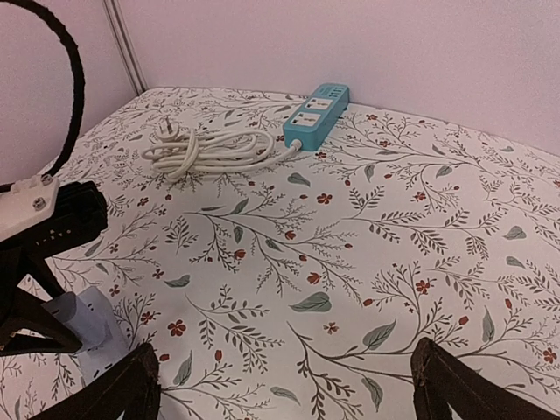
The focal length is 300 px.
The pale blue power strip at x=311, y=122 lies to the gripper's right.
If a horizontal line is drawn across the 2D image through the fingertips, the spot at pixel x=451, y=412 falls below it.
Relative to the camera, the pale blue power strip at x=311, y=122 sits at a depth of 0.386 meters.
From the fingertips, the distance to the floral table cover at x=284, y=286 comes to 0.163 meters.
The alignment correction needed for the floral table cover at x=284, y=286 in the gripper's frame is 0.003 meters to the right and 0.082 meters down.
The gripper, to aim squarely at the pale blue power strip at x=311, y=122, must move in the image up.
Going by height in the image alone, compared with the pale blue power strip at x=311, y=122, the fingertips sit lower.
